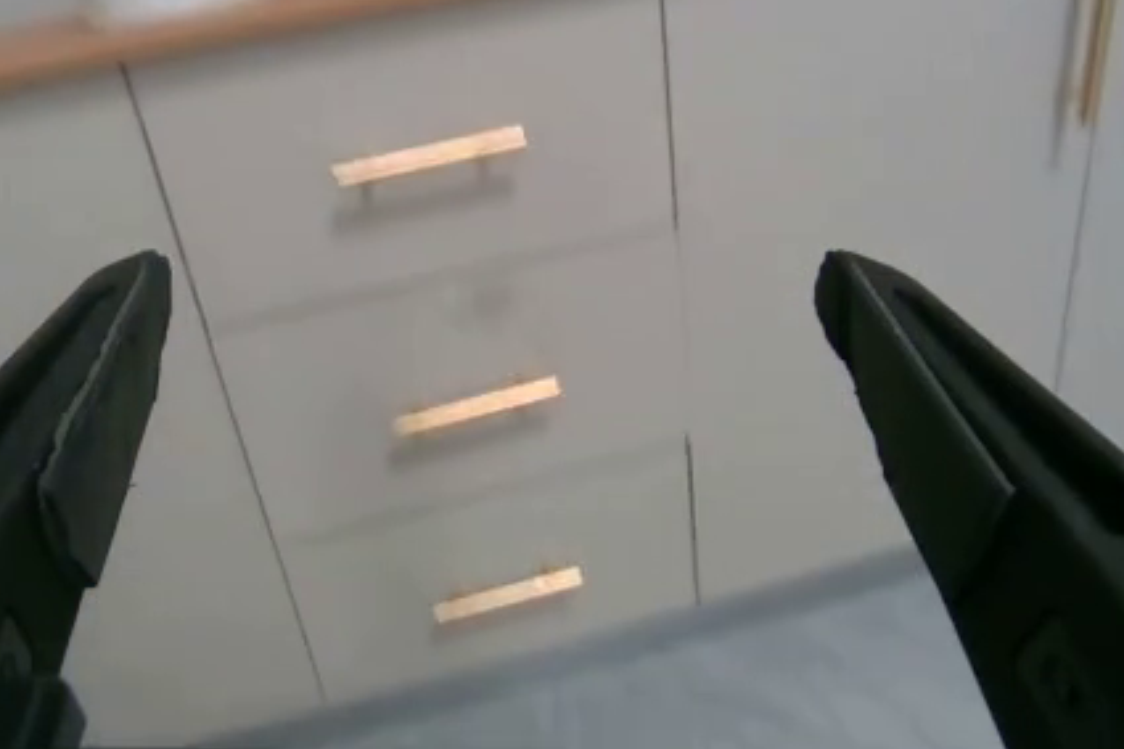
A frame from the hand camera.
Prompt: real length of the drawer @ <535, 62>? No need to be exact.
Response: 42 cm

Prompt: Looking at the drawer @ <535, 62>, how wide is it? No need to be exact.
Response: 21 cm

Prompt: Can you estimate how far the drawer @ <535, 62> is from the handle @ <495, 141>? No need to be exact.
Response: 7 cm

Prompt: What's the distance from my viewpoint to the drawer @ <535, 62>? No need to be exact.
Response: 70 cm

